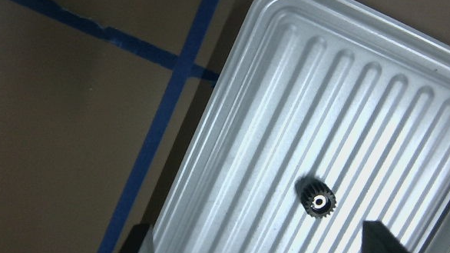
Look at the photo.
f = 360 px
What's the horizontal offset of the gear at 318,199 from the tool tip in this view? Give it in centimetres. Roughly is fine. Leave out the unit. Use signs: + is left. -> -5
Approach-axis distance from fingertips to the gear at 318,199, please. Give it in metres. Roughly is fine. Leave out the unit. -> 0.08
